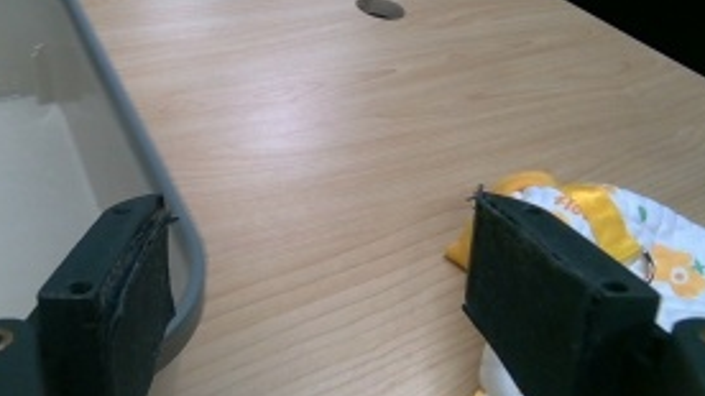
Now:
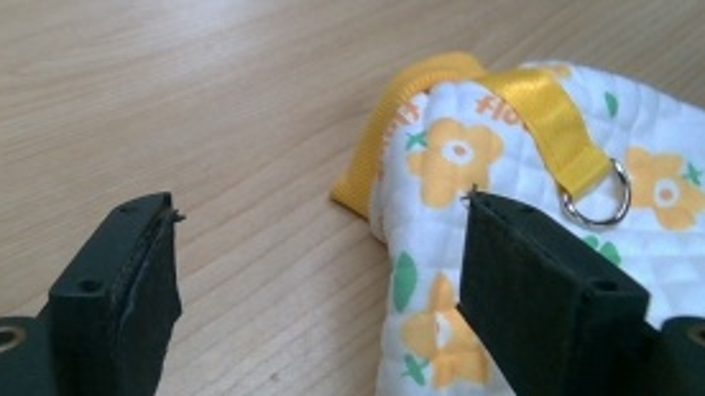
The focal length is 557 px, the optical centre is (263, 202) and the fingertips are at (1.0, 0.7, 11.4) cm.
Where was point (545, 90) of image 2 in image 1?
[599, 198]
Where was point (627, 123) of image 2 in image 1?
[653, 228]
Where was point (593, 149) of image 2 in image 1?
[630, 239]
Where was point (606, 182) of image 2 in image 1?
[638, 261]
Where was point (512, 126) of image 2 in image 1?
[576, 215]
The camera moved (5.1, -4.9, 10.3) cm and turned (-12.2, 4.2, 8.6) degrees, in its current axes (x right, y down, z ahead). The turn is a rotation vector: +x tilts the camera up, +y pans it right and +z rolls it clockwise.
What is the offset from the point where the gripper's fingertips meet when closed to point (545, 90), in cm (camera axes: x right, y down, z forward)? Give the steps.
In image 1: (599, 198)
Lens distortion: small
Corrected for the turn = (599, 198) rotated by (12.2, -4.2, -8.6) degrees = (543, 33)
Parallax in y = 33 - 90 = -57 px
Pixels from centre = 33 - 202 = -169 px
Depth = (focal length × move down - pixels from centre × move ahead) / parallax = (557 × (-4.9) - (-169) × 10.3) / (-57) = (-2729.3 - (-1740.7)) / (-57) = -988.6 / (-57) = 17.3 cm
Right of the camera = (x - centre x) × depth / focal length = (545 - 263) × 17.3 / 557 = 8.8 cm
Down from the camera = (y - centre y) × depth / focal length = (90 - 202) × 17.3 / 557 = -3.5 cm
Offset = (right, down, depth) - fingertips = (8.8, -3.5, 17.3) - (1.0, 0.7, 11.4) = (7.8, -4.2, 5.9) cm
Would closing now pinch that exact spot? no
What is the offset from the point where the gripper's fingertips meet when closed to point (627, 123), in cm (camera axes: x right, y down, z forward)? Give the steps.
In image 1: (653, 228)
Lens distortion: small
Corrected for the turn = (653, 228) rotated by (12.2, -4.2, -8.6) degrees = (594, 56)
Parallax in y = 56 - 123 = -67 px
Pixels from centre = 56 - 202 = -146 px
Depth = (focal length × move down - pixels from centre × move ahead) / parallax = (557 × (-4.9) - (-146) × 10.3) / (-67) = (-2729.3 - (-1503.8)) / (-67) = -1225.5 / (-67) = 18.3 cm
Right of the camera = (x - centre x) × depth / focal length = (627 - 263) × 18.3 / 557 = 12.0 cm
Down from the camera = (y - centre y) × depth / focal length = (123 - 202) × 18.3 / 557 = -2.6 cm
Offset = (right, down, depth) - fingertips = (12.0, -2.6, 18.3) - (1.0, 0.7, 11.4) = (11.0, -3.3, 6.9) cm
Would closing now pinch that exact spot? no
